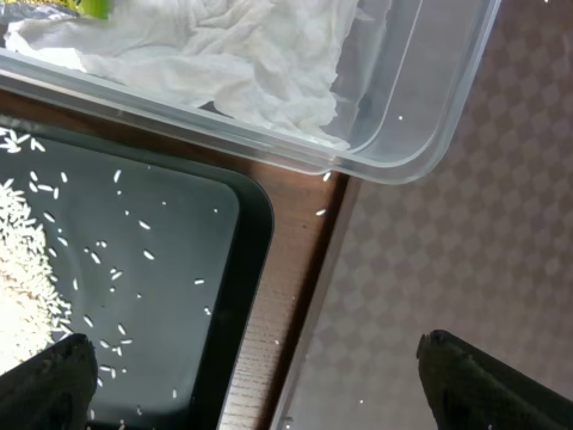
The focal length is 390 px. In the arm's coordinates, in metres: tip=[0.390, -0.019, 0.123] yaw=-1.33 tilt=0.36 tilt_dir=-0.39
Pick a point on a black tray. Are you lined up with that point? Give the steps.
Black tray: pixel (202, 207)
Where the gripper would land: (203, 237)
Offset right in the image ≈ -0.001 m
Offset up in the image ≈ 0.018 m
Image right, in the arm's axes = (cos(yaw), sin(yaw)) = (cos(-1.33), sin(-1.33)) = (0.238, -0.971)
Image up, in the arm's axes = (-sin(yaw), cos(yaw)) = (0.971, 0.238)
Move = offset right × image right + offset up × image up = -0.001 × (0.238, -0.971) + 0.018 × (0.971, 0.238) = (0.017, 0.005) m
Target = tip + move = (0.390, -0.019) + (0.017, 0.005) = (0.407, -0.014) m
Distance to move = √(0.017² + 0.005²) = 0.018 m
Lined up (within 0.02 m)? 0.018 < 0.02, so yes
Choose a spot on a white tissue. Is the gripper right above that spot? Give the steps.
White tissue: pixel (242, 54)
Where the gripper would land: (203, 237)
Offset right in the image ≈ 0.019 m
Offset up in the image ≈ 0.096 m
Image right, in the arm's axes = (cos(yaw), sin(yaw)) = (cos(-1.33), sin(-1.33)) = (0.238, -0.971)
Image up, in the arm's axes = (-sin(yaw), cos(yaw)) = (0.971, 0.238)
Move = offset right × image right + offset up × image up = 0.019 × (0.238, -0.971) + 0.096 × (0.971, 0.238) = (0.098, 0.004) m
Target = tip + move = (0.390, -0.019) + (0.098, 0.004) = (0.488, -0.015) m
Distance to move = √(0.098² + 0.004²) = 0.098 m
Lined up (within 0.02 m)? 0.098 ≥ 0.02, so no
